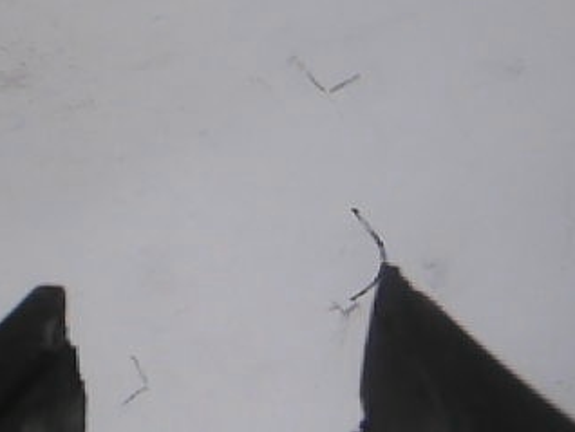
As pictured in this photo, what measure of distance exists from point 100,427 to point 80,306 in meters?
0.051

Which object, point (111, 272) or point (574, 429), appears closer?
point (574, 429)

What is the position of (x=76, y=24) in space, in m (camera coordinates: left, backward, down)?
(0.105, -0.433, -0.096)

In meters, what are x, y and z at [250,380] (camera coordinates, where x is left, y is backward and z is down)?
(0.015, -0.350, 0.063)

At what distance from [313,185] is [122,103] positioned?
0.100m

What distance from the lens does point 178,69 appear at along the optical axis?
41.9 cm

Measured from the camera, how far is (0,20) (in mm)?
435

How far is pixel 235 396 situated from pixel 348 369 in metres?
0.044

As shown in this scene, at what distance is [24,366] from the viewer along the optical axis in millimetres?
96

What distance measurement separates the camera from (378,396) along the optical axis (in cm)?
11.7

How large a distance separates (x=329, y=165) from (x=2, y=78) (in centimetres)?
16.5

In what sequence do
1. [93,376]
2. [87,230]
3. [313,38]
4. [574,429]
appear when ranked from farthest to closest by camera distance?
[313,38], [87,230], [93,376], [574,429]

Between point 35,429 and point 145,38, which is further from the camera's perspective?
point 145,38

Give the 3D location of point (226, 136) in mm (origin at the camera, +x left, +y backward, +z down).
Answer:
(28, -401, -36)

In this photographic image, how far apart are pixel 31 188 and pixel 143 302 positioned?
0.255ft

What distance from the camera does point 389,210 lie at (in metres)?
0.381

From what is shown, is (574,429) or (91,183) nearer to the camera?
(574,429)

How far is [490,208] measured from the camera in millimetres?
379

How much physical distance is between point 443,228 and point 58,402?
285 millimetres

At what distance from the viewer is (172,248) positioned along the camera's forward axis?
0.376 metres

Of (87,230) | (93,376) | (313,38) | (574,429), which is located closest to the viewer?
(574,429)

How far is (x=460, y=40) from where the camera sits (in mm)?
420

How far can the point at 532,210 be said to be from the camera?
37.8 centimetres
